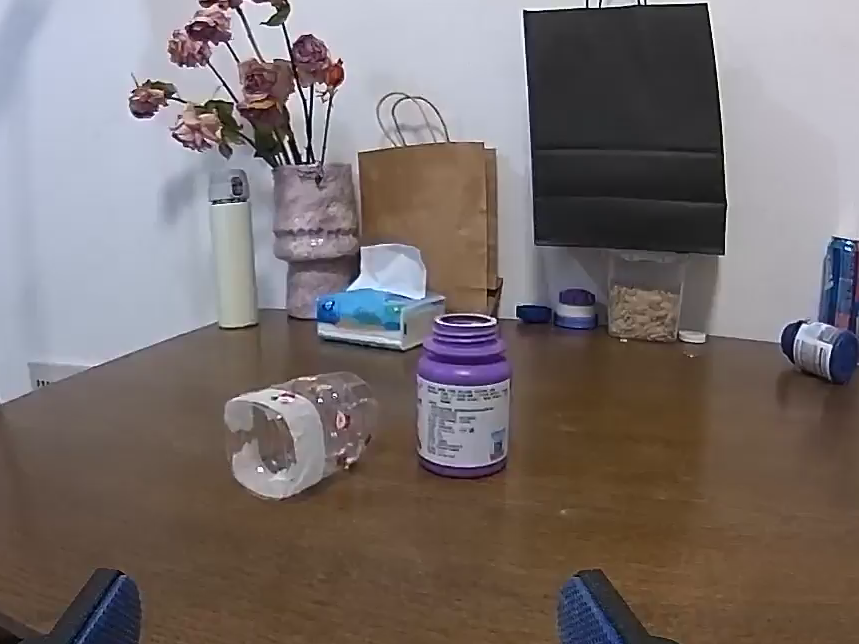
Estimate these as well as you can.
1. Is the arm less likely to bump nearby things while moving the black bag near (628, 152) than while moving the purple open-topped jar?
no
2. If you moved each item into the custom-cut foam slot meant for the other, which would drop in easily, the purple open-topped jar or the black bag near (628, 152)?
the purple open-topped jar
3. To retreat from the black bag near (628, 152), should a gripper at the image's centre head right or left in the picture?
left
